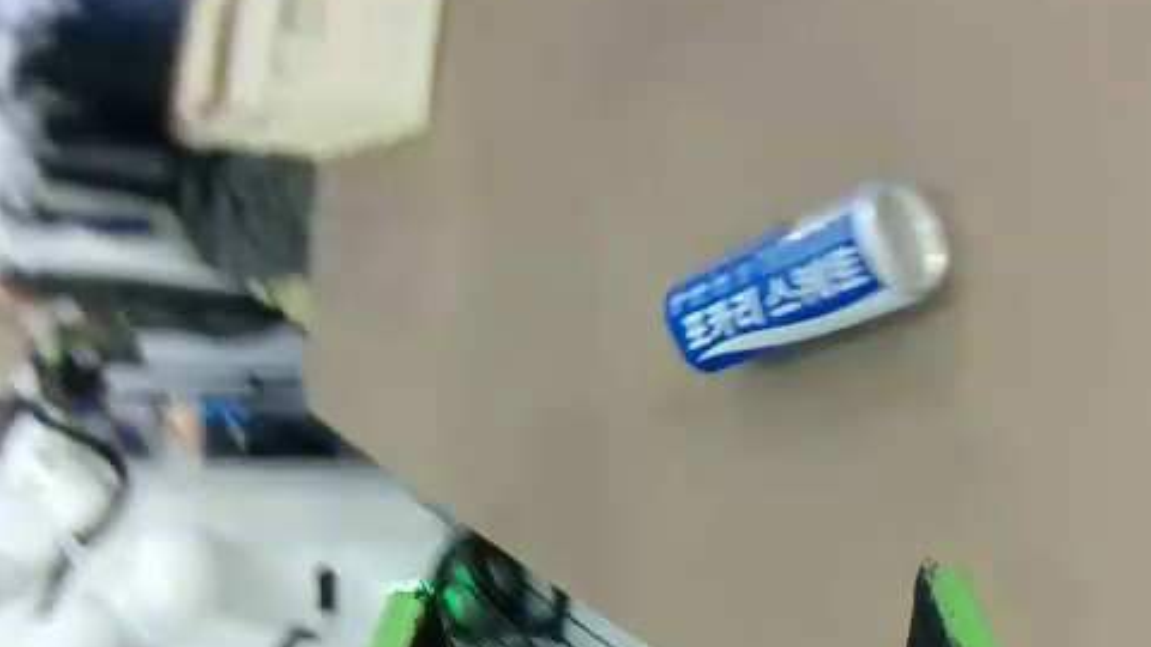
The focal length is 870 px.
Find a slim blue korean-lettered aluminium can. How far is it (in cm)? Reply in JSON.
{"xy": [869, 257], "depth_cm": 32.2}
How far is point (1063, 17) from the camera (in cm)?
30.5
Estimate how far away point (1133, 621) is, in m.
0.274
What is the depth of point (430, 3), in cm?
79.0
